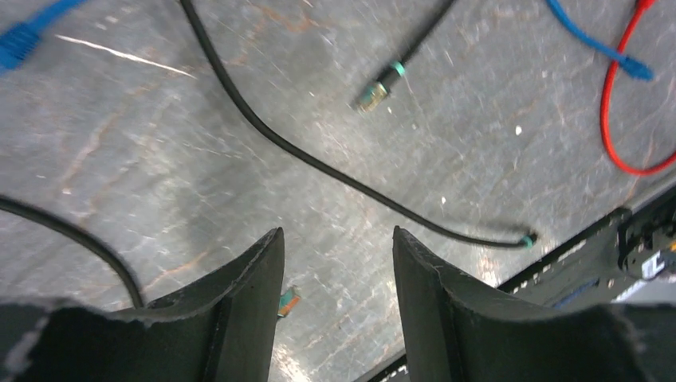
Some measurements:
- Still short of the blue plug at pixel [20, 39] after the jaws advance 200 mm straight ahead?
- No
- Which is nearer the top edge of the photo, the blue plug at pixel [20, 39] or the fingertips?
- The blue plug at pixel [20, 39] is closer to the top edge than the fingertips.
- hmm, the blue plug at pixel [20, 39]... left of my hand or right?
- Confirmed: left.
